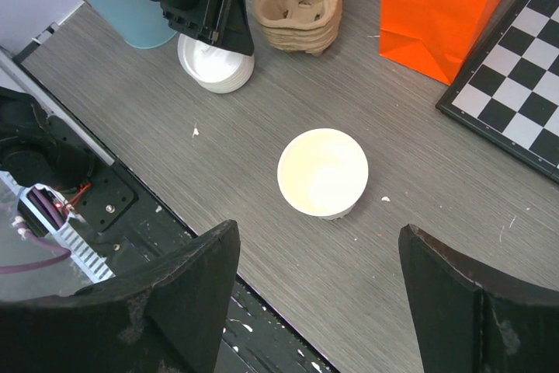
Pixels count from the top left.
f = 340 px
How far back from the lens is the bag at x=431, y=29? 38.3 cm
